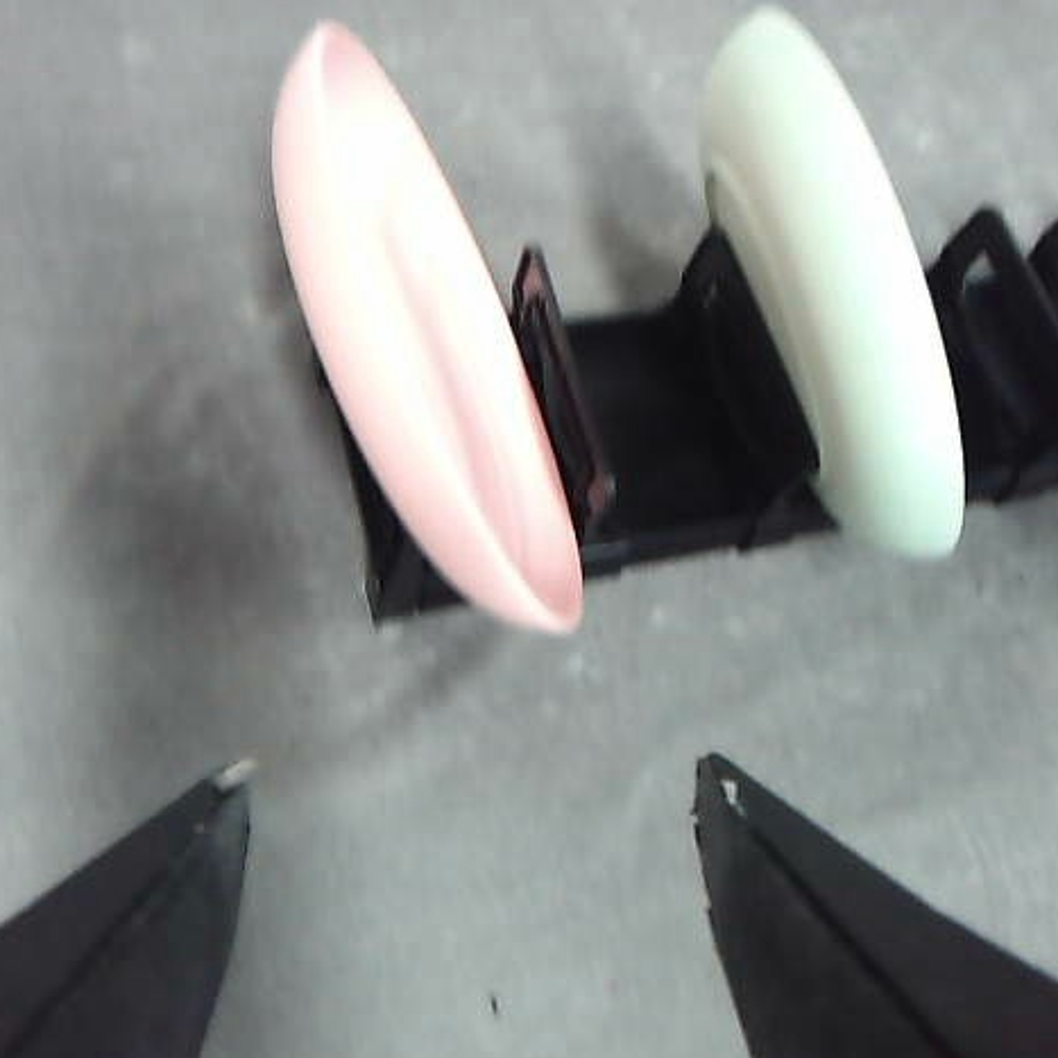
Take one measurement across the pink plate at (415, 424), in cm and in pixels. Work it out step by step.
Real size: about 17.3 cm
Opposite edges: (299, 52), (529, 626)
Size in pixels = sqrt((529 - 299)^2 + (626 - 52)^2) = 618 px
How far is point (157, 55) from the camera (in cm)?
48.2
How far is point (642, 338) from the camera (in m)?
0.460
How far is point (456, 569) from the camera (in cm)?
28.3
